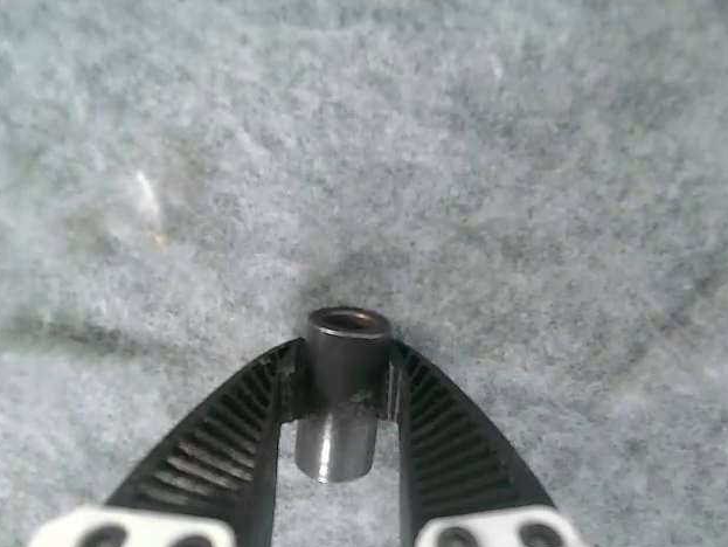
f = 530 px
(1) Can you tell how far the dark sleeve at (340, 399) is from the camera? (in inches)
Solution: around 4.3 in
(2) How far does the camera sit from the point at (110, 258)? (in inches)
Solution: around 4.6 in
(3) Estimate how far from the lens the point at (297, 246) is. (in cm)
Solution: around 11.3 cm
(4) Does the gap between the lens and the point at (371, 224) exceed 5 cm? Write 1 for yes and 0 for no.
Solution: 1
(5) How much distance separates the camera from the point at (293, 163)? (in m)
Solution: around 0.107 m
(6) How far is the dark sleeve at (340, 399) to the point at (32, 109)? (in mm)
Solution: around 84 mm
